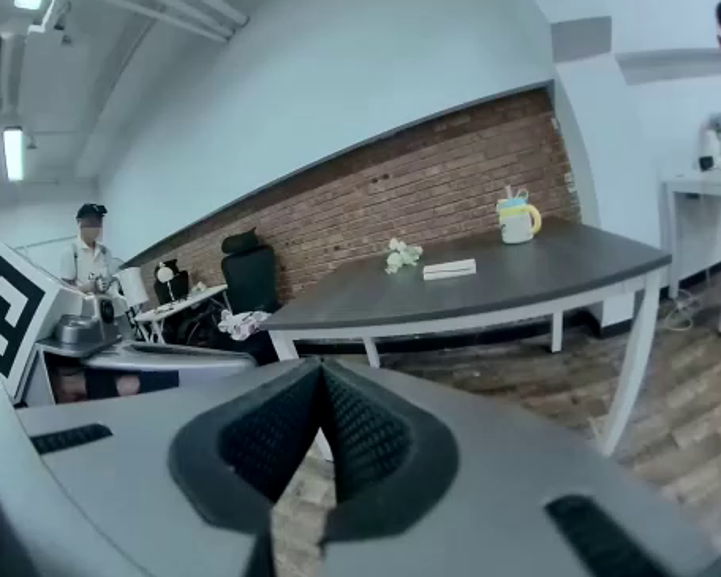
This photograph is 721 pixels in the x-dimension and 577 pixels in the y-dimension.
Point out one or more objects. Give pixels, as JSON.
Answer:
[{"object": "glasses case", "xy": [451, 267]}]

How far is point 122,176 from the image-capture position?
193.9cm

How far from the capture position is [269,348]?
4.643ft

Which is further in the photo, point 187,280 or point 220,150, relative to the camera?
point 187,280

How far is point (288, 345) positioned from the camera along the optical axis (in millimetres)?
808

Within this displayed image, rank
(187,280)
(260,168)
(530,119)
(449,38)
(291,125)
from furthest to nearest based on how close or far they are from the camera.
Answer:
(187,280), (260,168), (291,125), (530,119), (449,38)

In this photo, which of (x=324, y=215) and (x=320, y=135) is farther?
(x=324, y=215)

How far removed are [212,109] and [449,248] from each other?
1.965 meters

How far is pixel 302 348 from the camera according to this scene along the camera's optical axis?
199.5cm

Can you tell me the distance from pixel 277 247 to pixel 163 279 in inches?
40.11

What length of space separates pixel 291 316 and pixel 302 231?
0.975 metres

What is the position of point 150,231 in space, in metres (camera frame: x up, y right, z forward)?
(0.570, -2.363, 2.037)

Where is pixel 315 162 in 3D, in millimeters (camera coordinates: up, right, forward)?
(761, -258, 1292)

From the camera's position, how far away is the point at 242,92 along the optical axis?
1.204 metres

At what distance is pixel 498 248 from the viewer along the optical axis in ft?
2.779

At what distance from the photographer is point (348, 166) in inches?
53.41

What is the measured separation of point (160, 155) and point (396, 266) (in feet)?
8.201

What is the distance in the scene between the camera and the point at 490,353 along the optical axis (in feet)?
4.627
